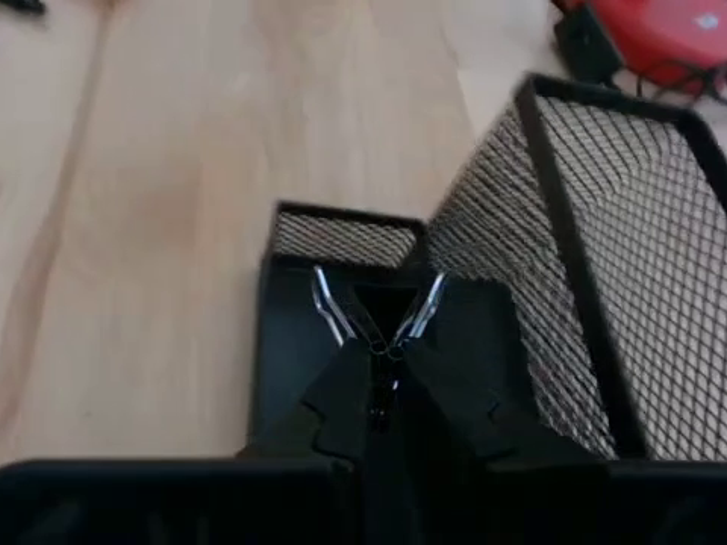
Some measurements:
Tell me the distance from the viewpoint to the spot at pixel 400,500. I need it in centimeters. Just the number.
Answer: 15.3
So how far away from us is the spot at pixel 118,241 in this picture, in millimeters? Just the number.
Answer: 173
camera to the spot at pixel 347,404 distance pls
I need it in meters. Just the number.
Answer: 0.072
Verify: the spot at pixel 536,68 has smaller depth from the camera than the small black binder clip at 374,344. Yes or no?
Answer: no
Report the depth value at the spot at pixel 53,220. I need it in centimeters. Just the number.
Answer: 16.9
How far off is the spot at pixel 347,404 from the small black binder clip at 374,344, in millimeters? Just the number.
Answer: 30
